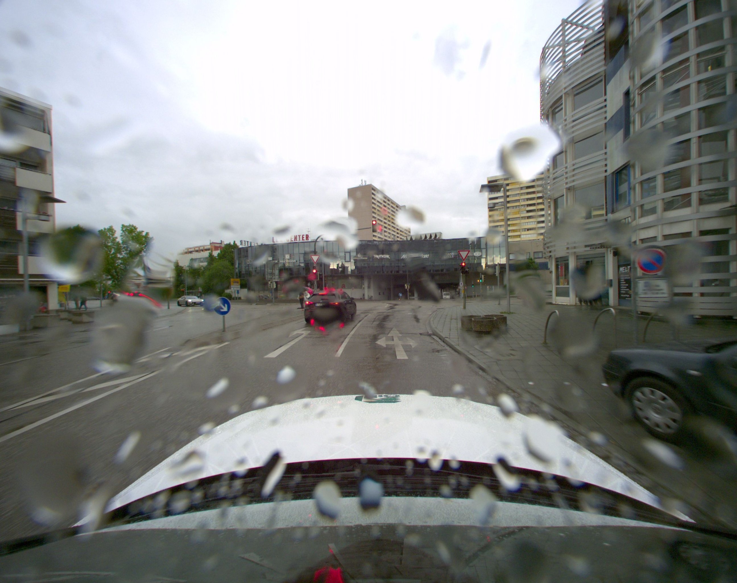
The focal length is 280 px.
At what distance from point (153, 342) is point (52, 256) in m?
19.1

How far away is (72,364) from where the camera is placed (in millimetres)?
5983

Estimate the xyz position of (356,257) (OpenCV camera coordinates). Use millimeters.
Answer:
(-3646, -6694, 57461)

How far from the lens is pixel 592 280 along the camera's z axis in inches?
198

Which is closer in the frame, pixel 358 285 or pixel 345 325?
pixel 345 325

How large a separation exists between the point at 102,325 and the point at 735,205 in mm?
25763

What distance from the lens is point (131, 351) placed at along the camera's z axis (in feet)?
22.9

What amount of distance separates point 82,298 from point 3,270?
1562 centimetres

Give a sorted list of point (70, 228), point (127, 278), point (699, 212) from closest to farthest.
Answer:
point (699, 212) < point (127, 278) < point (70, 228)

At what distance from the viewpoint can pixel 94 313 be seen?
1576 centimetres

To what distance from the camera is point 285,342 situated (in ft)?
25.2

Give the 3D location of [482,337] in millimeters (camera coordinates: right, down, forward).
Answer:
(3179, 1367, 8013)

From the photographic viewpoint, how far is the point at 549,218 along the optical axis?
1919 centimetres

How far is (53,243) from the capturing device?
19.1 m

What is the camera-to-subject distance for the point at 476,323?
342 inches

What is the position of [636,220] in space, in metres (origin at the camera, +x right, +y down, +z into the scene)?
(9.04, -2.36, 9.48)

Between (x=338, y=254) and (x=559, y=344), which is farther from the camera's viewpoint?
(x=338, y=254)

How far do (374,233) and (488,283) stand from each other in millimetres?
51295

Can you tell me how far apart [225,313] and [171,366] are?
3.77m

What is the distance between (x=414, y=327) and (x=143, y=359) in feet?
26.8

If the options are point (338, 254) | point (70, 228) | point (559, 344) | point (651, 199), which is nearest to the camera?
point (559, 344)

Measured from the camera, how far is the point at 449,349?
7146mm

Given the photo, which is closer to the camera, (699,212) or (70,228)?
(699,212)
